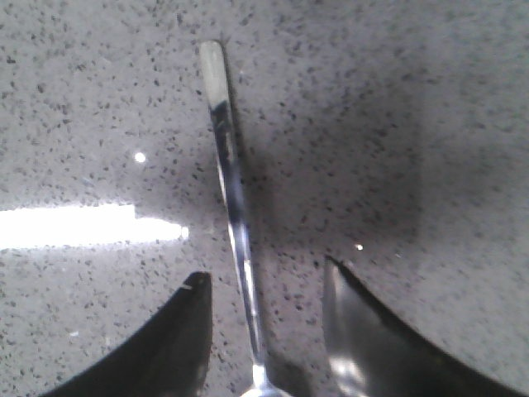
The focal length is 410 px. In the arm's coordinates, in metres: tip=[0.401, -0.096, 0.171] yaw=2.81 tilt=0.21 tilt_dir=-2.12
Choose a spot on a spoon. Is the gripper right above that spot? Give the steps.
Spoon: pixel (212, 58)
Going straight down, the gripper lands at: (264, 243)
Error right in the image ≈ -0.018 m
Error up in the image ≈ 0.075 m
Image right, in the arm's axes = (cos(yaw), sin(yaw)) = (cos(2.81), sin(2.81)) = (-0.946, 0.326)
Image up, in the arm's axes = (-sin(yaw), cos(yaw)) = (-0.326, -0.946)
Move = error right × image right + error up × image up = -0.018 × (-0.946, 0.326) + 0.075 × (-0.326, -0.946) = (-0.007, -0.077) m
Target = tip + move = (0.401, -0.096) + (-0.007, -0.077) = (0.394, -0.173) m
Distance to move = √((-0.007)² + (-0.077)²) = 0.077 m
Lined up (within 0.02 m)? 0.077 ≥ 0.02, so no
